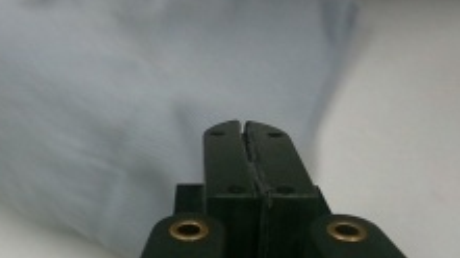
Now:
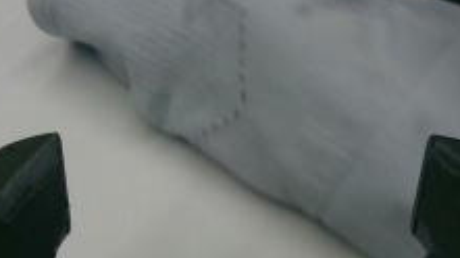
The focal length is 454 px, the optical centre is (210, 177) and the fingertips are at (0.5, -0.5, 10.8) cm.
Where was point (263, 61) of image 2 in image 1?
out of view
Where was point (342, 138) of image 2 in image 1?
[96, 147]
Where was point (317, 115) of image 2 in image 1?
[65, 125]
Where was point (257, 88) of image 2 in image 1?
out of view
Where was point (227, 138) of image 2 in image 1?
out of view
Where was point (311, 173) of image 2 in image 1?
[73, 192]
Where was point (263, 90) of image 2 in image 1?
out of view
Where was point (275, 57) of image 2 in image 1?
[2, 63]
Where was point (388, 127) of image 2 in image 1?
[143, 127]
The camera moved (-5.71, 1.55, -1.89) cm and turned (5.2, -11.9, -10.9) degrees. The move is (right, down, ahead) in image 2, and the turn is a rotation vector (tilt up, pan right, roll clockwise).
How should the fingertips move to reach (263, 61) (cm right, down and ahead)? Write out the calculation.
In image 1: out of view, so can't triangulate
Depth ≈ 19.0 cm
Right of the camera = (x - centre x) × depth / focal length = (263 - 210) × 19.0 / 454 = 2.2 cm
Down from the camera = (y - centre y) × depth / focal length = (61 - 177) × 19.0 / 454 = -4.9 cm
From the fingertips = (right, down, depth) - fingertips = (2.2, -4.9, 19.0) - (0.5, -0.5, 10.8) = (1.7, -4.4, 8.2) cm
Between the fingers? no
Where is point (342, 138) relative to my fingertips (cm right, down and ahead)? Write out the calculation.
In image 1: (96, 147)
Lens distortion: small
With the camera's turn undone = (96, 147) rotated by (-5.2, 11.9, 10.9) degrees = (196, 177)
Parallax in x = 196 - 342 = -146 px
Pixels from centre = 196 - 210 = -14 px
Depth = (focal length × move right - pixels from centre × move ahead) / parallax = (454 × (-5.71) - (-14) × (-1.89)) / (-146) = (-2592.34 - 26.46) / (-146) = -2618.8 / (-146) = 17.9 cm
Right of the camera = (x - centre x) × depth / focal length = (342 - 210) × 17.9 / 454 = 5.2 cm
Down from the camera = (y - centre y) × depth / focal length = (138 - 177) × 17.9 / 454 = -1.5 cm
From the fingertips = (right, down, depth) - fingertips = (5.2, -1.5, 17.9) - (0.5, -0.5, 10.8) = (4.7, -1.0, 7.1) cm
Between the fingers? no
